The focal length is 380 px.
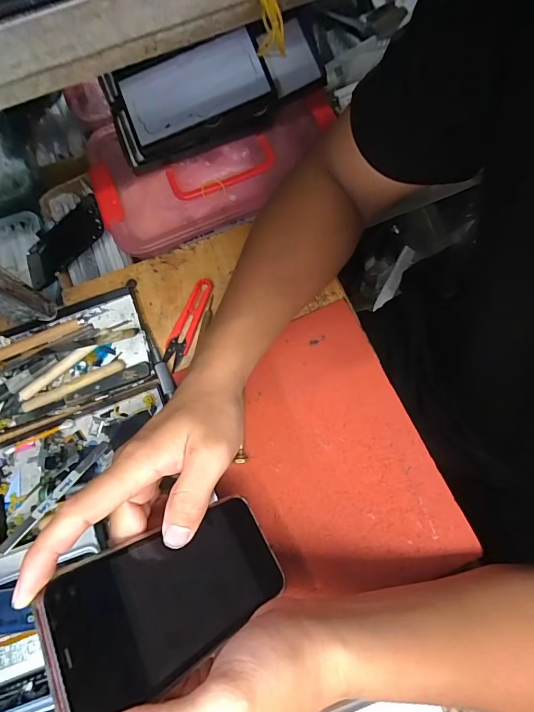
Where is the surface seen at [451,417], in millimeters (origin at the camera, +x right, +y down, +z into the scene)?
(234, 78, 480)

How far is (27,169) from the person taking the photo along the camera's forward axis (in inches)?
22.50

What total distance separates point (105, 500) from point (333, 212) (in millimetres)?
286

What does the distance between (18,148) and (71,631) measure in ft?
2.118

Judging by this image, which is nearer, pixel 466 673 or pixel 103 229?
pixel 466 673

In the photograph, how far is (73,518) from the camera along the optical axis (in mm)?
200

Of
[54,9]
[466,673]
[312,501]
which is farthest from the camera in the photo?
[312,501]

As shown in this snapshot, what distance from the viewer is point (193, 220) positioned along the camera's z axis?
46.4 cm

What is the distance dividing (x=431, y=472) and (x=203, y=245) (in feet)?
1.055

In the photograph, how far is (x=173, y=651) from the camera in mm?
209

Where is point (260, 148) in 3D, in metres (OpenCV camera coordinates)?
(-0.009, -0.259, 0.467)

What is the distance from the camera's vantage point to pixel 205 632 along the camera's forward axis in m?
0.224

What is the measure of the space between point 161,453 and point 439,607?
0.206m

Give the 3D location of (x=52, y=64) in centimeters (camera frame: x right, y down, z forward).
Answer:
(-12.6, -17.0, 21.7)

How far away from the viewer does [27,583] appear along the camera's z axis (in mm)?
183

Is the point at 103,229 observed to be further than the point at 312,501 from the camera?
Yes

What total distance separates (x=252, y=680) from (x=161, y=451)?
122 mm

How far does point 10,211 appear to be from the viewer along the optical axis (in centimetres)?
55.0

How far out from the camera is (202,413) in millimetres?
248

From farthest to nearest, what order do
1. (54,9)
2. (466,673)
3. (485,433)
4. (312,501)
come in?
(485,433), (312,501), (466,673), (54,9)

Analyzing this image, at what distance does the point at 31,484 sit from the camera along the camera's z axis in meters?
0.353

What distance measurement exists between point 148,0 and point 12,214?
463mm

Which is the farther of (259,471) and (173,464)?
(259,471)
